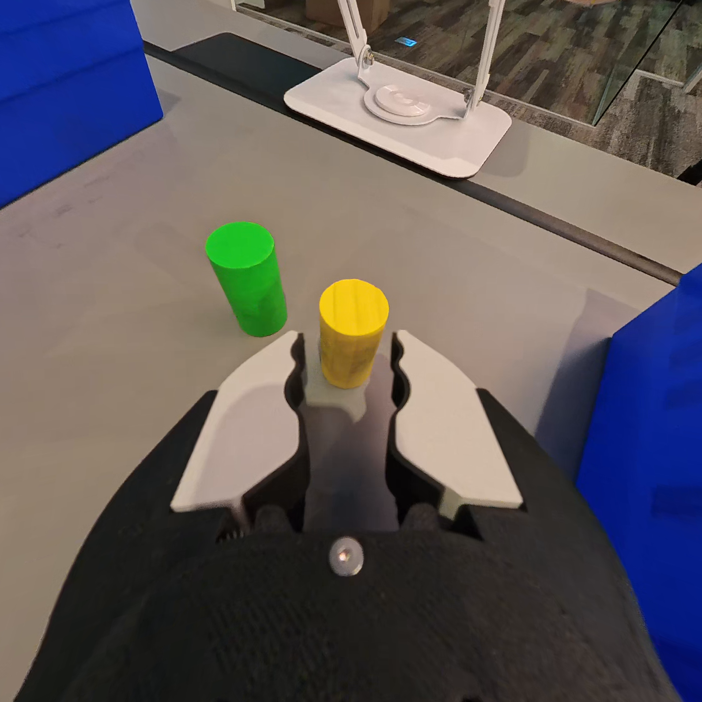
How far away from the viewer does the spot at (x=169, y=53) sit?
34.8cm
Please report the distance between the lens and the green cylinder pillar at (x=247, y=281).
14.0cm
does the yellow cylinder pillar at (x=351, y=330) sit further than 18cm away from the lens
no
